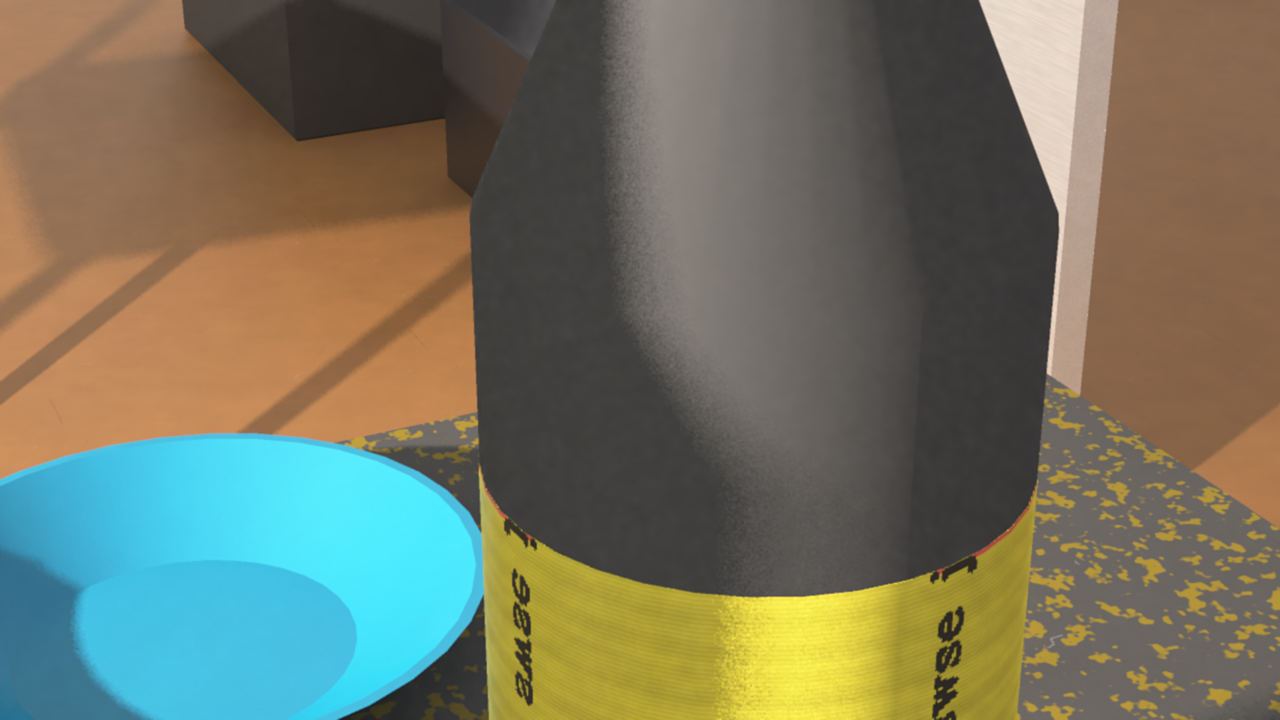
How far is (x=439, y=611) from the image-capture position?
1.637 ft

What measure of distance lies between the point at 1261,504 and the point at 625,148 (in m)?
1.710

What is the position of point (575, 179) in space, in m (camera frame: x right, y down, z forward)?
(-0.008, -0.021, 0.250)

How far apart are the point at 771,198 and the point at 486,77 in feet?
7.157

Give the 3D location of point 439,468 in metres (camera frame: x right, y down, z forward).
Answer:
(-0.057, 0.031, 0.599)

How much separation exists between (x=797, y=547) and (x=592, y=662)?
0.033 metres

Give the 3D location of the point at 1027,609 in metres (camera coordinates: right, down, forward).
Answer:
(0.097, 0.063, 0.532)

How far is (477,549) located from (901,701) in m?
0.255

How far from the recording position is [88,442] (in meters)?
1.969

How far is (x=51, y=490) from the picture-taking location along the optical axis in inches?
21.55

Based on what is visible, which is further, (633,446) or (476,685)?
(476,685)

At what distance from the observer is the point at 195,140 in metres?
2.711

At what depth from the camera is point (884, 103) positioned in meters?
0.243

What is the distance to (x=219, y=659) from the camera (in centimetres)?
50.6

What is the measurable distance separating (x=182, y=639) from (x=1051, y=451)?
251 mm

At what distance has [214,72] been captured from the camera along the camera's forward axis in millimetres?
2962

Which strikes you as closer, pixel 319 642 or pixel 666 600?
pixel 666 600

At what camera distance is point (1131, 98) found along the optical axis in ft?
9.352

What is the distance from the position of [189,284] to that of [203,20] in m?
0.841

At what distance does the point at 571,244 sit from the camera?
0.819 ft

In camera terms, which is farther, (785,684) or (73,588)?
(73,588)
